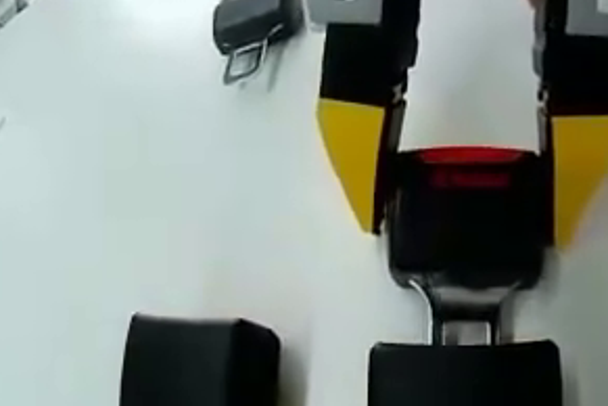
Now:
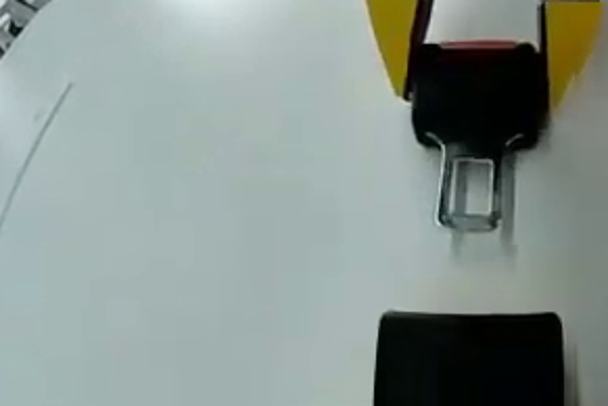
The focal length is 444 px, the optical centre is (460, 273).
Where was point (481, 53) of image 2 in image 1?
moved
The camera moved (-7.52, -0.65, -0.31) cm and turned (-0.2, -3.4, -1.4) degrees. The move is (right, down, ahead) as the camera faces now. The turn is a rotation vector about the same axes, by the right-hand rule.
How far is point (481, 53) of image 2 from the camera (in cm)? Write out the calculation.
Same point in image 1: it moved, so can't triangulate
Depth ≈ 16.3 cm
